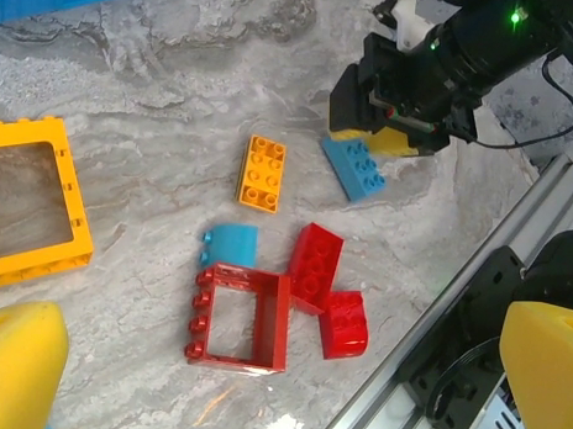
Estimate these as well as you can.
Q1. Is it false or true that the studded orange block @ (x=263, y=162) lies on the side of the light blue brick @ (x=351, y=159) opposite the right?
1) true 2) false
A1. 1

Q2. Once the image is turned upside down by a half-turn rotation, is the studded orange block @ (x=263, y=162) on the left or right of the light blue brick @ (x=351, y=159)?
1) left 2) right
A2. 2

